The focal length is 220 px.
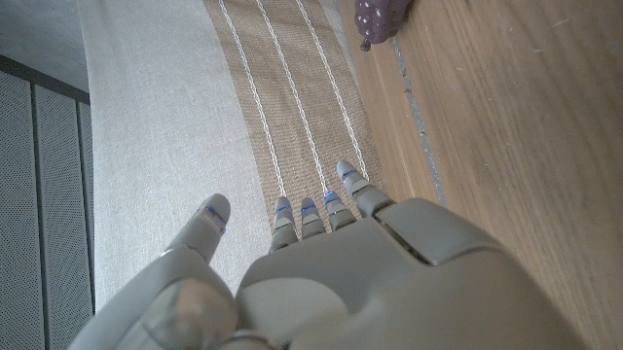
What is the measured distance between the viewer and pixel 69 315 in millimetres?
1051

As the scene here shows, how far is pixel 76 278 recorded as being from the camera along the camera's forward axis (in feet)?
3.621

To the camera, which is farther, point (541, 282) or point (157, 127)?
point (157, 127)

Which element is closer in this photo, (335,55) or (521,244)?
(521,244)

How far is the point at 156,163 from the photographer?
2.057ft

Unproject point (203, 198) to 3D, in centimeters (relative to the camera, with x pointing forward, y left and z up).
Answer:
(58.6, 27.6, -4.6)

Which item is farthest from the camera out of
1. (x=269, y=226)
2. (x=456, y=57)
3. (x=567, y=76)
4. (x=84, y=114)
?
(x=84, y=114)

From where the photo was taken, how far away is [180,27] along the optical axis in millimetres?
698

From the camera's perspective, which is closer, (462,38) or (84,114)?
(462,38)

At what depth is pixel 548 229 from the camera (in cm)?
14.8

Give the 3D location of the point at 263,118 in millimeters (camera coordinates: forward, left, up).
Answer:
(601, 119, 157)

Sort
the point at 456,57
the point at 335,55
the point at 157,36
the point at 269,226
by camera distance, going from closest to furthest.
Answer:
1. the point at 456,57
2. the point at 269,226
3. the point at 335,55
4. the point at 157,36

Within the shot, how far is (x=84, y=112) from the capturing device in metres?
1.316

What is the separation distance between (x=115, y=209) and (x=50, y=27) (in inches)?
38.30

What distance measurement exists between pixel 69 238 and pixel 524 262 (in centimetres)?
168.9

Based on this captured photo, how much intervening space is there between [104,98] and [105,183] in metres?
0.257

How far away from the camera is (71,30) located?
98.9 cm

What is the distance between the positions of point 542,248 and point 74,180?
5.814ft

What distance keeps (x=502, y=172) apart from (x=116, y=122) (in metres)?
0.905

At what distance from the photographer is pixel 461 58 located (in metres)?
0.189

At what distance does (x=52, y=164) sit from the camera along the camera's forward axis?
3.671 feet

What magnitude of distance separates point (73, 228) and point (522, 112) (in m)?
1.708

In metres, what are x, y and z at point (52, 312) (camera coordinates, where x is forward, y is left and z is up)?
(1.006, 1.171, -0.561)
